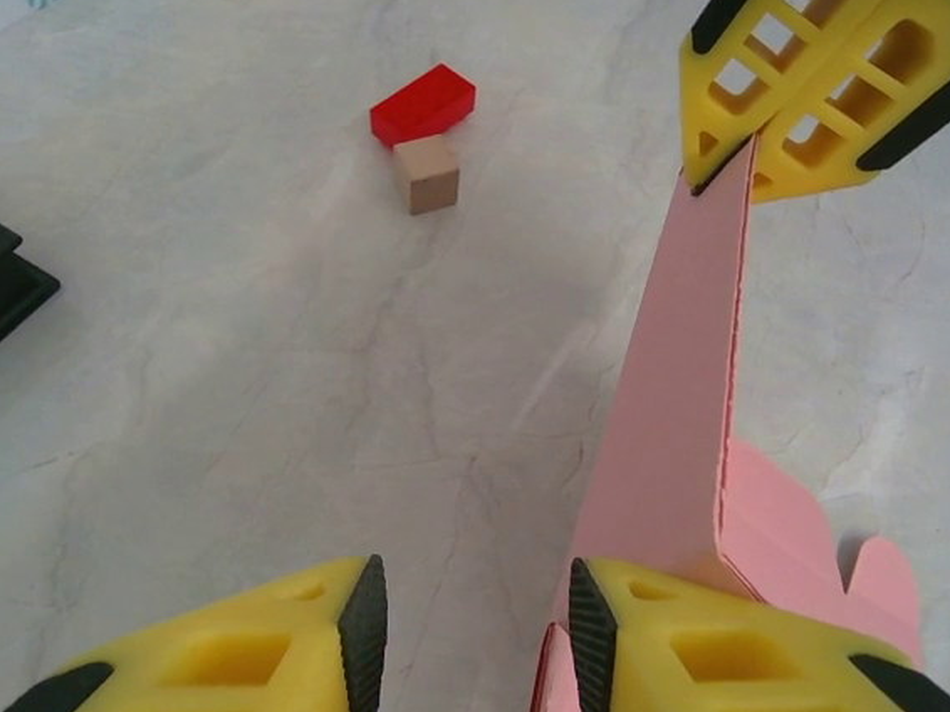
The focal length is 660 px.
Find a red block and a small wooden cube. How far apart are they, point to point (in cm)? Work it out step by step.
Red block: at (422, 104), depth: about 40.4 cm
Small wooden cube: at (427, 175), depth: about 37.0 cm
Gap in the image plane: about 5.3 cm
Depth gap = 40.4 - 37.0 = 3.4 cm
Straight-line distance = sqrt(gap in the image plane^2 + depth gap^2) = sqrt(5.3^2 + 3.4^2) = 6.3 cm
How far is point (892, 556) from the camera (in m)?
0.314
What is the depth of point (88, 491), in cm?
30.1
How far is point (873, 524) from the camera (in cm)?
32.2
